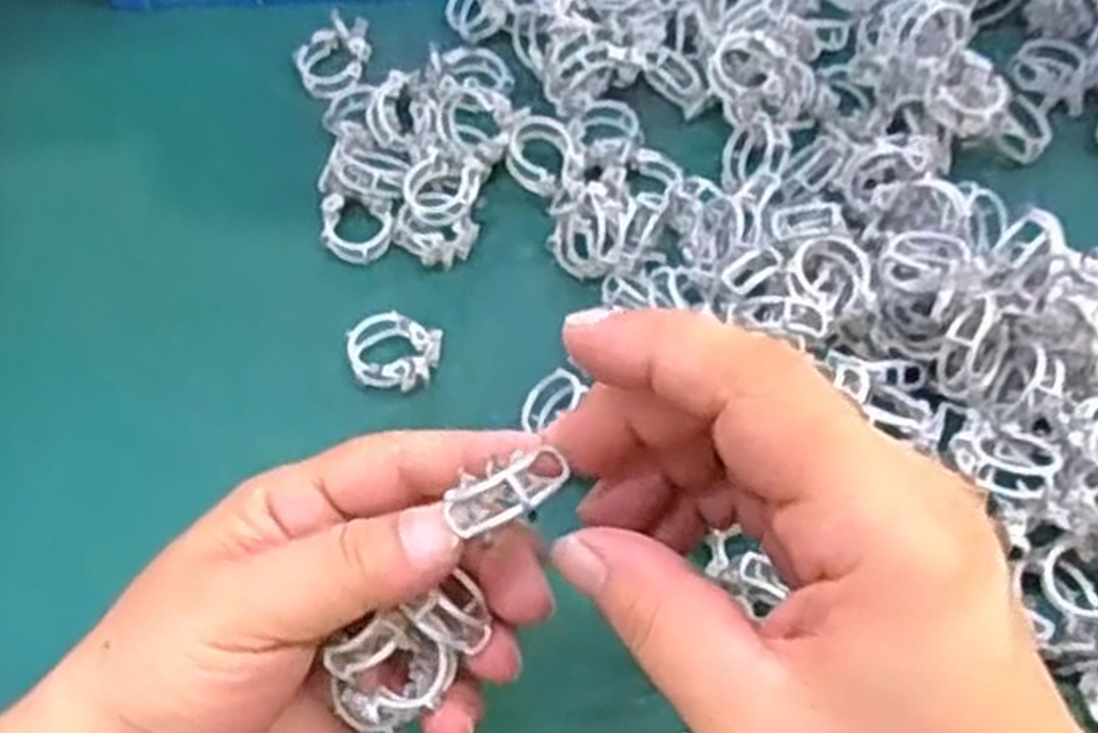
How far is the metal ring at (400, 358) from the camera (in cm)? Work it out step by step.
Opposite edges: (345, 350), (442, 350)
True size ≈ 3.2 cm
Size in the image = 442 - 345 = 97 px
Focal length ≈ 1160 px
Depth = focal length × true size / size in the image = 1160 × 3.2 / 97 = 38.3 cm
